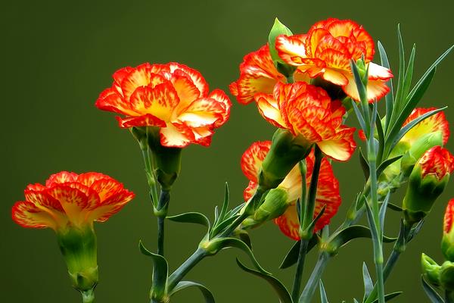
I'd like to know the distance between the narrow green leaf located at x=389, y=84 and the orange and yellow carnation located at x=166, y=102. 0.097 meters
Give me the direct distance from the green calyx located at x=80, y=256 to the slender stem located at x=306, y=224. 0.092 meters
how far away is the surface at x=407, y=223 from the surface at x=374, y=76 0.063 meters
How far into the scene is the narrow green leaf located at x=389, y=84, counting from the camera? 0.463 meters
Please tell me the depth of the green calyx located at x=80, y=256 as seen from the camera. 0.451 meters
